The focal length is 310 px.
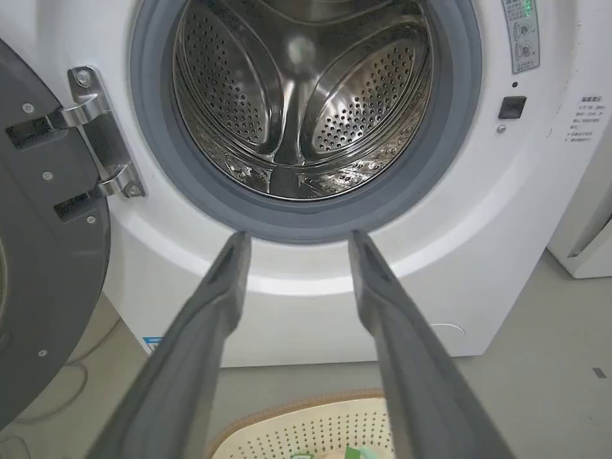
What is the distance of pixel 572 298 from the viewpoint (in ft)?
2.25

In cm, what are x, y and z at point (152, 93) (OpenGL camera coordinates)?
(-15.1, 13.3, -29.7)

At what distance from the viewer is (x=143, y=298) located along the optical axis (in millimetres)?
459

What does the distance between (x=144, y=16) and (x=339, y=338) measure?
49.7 cm

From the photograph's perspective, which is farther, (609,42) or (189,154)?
(189,154)

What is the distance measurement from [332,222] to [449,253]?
0.512 feet

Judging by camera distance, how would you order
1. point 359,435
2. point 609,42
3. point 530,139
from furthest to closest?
point 359,435 → point 530,139 → point 609,42

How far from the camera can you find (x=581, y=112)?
290 mm

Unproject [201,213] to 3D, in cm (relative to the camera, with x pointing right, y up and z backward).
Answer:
(-13.1, 2.0, -38.9)

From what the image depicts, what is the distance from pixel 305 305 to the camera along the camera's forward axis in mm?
468

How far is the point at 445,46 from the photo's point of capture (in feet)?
0.90

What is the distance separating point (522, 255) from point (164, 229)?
471 mm

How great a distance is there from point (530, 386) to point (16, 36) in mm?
844

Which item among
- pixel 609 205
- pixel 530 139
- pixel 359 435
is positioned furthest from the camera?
pixel 609 205

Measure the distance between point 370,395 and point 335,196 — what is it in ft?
0.91

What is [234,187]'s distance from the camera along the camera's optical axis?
0.45 meters

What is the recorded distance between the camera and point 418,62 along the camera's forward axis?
0.34m

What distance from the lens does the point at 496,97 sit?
0.989ft

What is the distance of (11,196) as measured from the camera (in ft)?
0.83

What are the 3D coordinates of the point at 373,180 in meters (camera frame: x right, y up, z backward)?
(0.092, 0.067, -0.428)

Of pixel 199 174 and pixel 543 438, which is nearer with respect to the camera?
pixel 199 174

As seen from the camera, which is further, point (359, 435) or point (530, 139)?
point (359, 435)

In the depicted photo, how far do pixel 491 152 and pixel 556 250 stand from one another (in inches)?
23.89
